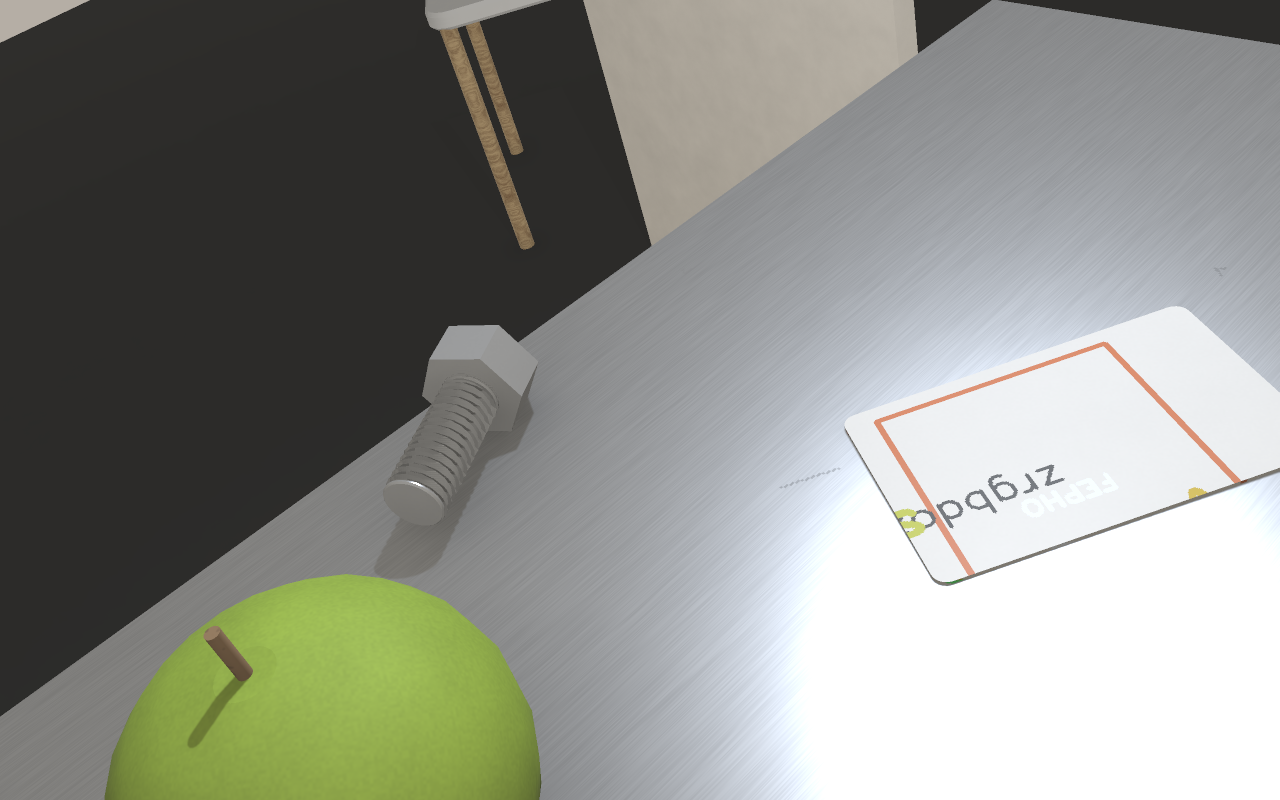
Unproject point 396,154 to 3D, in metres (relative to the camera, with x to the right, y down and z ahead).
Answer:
(-0.545, -0.550, 2.505)

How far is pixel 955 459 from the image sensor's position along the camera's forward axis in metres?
0.247

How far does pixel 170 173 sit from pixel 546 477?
2756 millimetres

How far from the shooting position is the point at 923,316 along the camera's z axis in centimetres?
28.6

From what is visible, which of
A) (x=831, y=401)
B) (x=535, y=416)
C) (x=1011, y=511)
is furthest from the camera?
(x=535, y=416)

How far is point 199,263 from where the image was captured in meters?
2.343

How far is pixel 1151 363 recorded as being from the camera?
25.4 cm

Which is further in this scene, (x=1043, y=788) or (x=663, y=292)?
(x=663, y=292)

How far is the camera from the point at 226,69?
317.8cm

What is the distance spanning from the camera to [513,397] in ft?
0.925

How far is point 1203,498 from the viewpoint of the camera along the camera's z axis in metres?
0.225

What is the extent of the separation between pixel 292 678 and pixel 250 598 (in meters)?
0.027

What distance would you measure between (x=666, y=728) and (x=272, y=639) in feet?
0.264

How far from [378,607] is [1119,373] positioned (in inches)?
6.83

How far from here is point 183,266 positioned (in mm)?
2350

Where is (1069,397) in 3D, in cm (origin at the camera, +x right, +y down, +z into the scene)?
(9.7, -0.1, 25.2)

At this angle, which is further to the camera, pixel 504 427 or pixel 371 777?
pixel 504 427

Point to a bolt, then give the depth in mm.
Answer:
(459, 416), 271 mm
